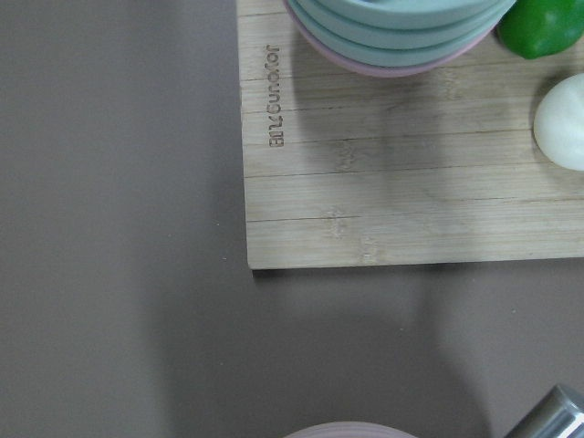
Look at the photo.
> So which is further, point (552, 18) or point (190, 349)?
Point (190, 349).
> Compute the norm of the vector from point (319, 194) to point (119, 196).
15 centimeters.
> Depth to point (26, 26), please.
32 centimeters.
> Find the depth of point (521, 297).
29 centimeters.
